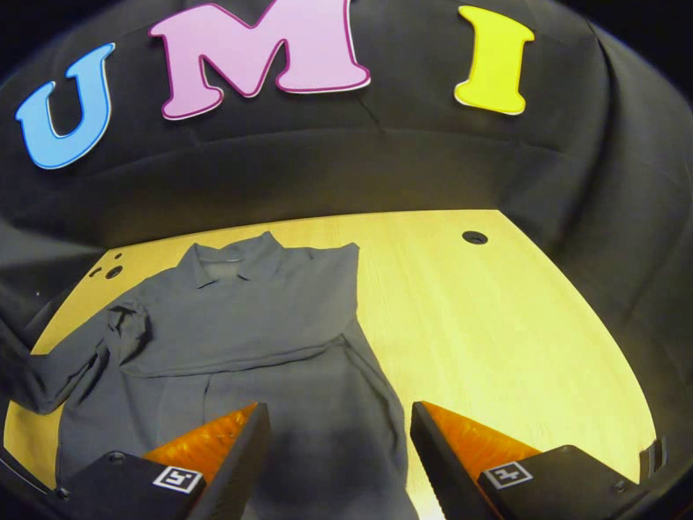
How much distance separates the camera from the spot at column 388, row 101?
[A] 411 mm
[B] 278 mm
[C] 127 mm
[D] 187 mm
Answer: A
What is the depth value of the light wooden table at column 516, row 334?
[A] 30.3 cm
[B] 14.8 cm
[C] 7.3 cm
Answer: A
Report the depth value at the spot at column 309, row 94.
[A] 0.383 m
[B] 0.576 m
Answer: A
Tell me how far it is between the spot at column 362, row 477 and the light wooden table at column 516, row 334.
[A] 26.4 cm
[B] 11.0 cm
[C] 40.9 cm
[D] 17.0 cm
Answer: A
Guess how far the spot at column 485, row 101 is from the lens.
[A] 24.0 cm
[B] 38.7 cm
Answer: B
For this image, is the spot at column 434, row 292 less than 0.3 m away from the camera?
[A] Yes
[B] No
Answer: B
